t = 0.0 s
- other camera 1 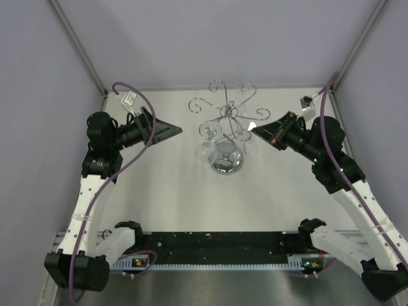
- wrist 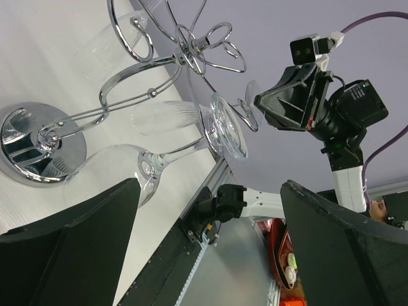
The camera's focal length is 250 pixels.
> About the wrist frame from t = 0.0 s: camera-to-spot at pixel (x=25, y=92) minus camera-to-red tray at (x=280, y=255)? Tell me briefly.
I'd say -608mm.
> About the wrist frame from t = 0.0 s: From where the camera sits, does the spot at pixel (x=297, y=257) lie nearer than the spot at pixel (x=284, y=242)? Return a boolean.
true
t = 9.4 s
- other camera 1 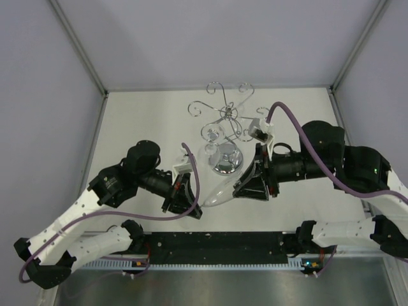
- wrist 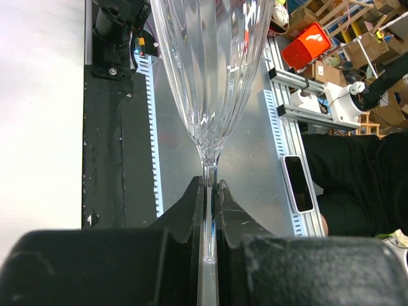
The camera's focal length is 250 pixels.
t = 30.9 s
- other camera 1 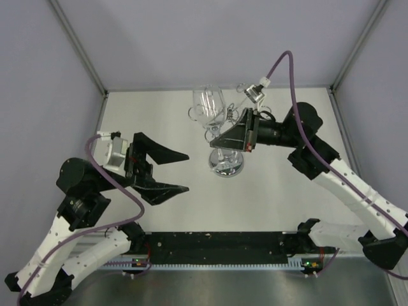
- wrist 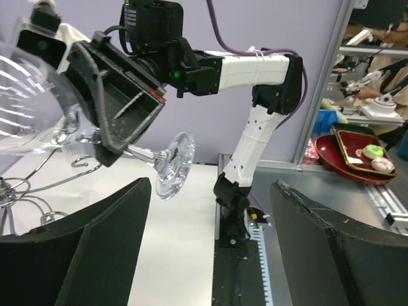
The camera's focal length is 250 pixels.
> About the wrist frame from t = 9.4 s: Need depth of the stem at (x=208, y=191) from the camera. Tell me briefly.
Around 122mm.
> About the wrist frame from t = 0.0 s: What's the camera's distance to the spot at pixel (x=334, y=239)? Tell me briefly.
It's roughly 84mm from the lens.
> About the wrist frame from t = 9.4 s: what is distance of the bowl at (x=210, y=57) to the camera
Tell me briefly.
Maybe 88mm.
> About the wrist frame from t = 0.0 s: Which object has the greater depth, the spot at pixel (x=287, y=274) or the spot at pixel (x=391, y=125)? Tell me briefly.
The spot at pixel (x=287, y=274) is further away.
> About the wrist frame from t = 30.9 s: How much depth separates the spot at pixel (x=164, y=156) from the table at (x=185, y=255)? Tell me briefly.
My estimate is 373mm.
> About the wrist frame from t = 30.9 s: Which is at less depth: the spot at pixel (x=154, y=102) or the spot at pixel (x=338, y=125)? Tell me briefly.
That's the spot at pixel (x=154, y=102).
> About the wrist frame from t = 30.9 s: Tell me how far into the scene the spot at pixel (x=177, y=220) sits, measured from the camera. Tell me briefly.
It's 699mm away.
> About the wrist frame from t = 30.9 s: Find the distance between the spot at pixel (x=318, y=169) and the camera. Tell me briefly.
Roughly 918mm.
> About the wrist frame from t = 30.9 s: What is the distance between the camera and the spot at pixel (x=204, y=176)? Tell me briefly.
I'd estimate 862mm.
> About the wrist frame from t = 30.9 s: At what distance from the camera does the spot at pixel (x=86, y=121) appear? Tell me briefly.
Somewhere near 197mm.
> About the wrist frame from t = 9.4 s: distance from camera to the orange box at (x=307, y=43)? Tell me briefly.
About 2435mm.
